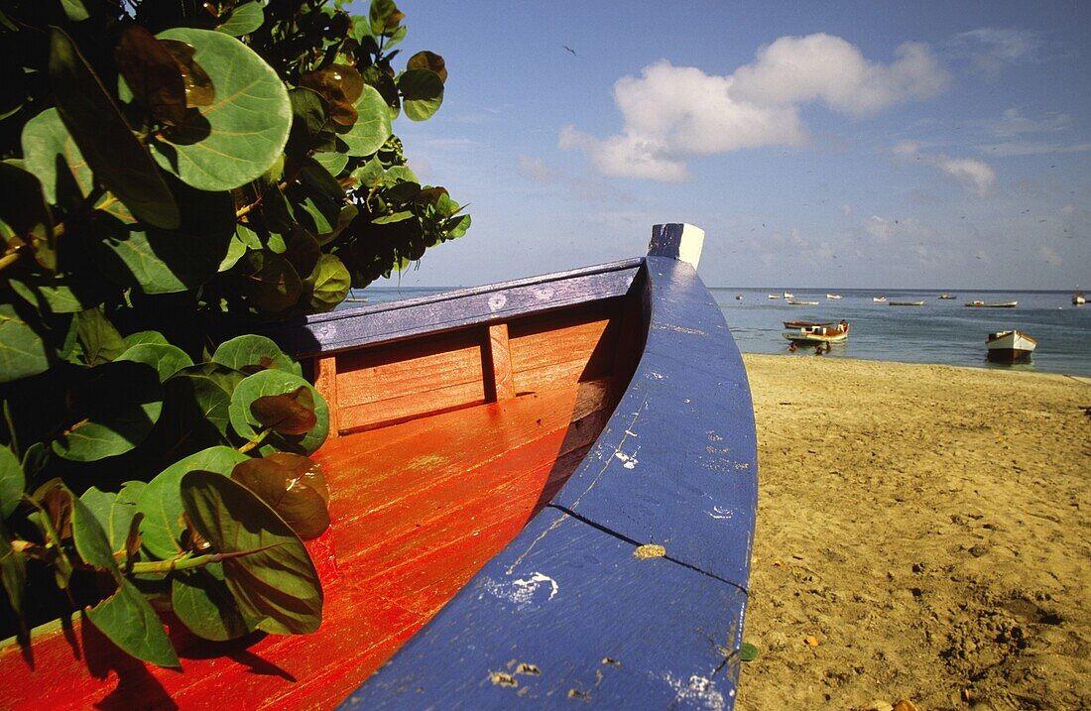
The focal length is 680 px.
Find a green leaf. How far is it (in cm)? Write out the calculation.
Position in the image: (106, 137)
Endpoints: (52, 32), (165, 228)
Apparent span = √((165 − 52)² + (228 − 32)²) = 226 px
Real span ≈ 16.8 cm
Distance from the camera = focal length × real span / apparent span = 680 × 16.8 / 226 = 50.5 cm
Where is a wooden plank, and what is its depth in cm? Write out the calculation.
Position in the image: (451, 308)
Endpoints: (269, 335), (639, 270)
Apparent span = √((639 − 269)² + (335 − 270)²) = 376 px
Real span ≈ 100.4 cm
Distance from the camera = focal length × real span / apparent span = 680 × 100.4 / 376 = 181.6 cm
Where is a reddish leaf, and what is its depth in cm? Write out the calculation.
Position in the image: (290, 490)
Endpoints: (250, 459), (328, 521)
Apparent span = √((328 − 250)² + (521 − 459)²) = 100 px
Real span ≈ 9.6 cm
Distance from the camera = focal length × real span / apparent span = 680 × 9.6 / 100 = 65.3 cm
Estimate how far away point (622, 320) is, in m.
2.12
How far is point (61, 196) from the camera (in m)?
0.59
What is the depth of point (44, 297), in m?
0.64
